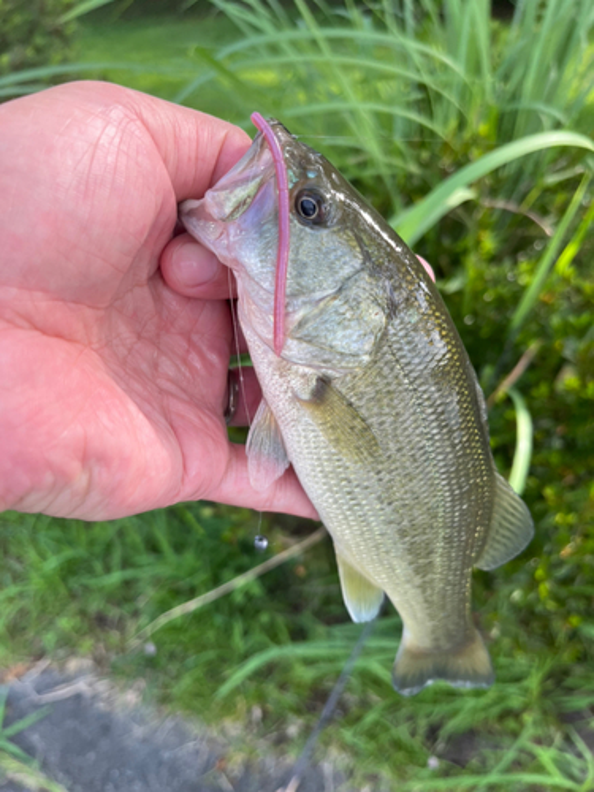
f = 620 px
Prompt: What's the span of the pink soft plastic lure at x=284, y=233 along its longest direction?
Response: Roughly 7cm

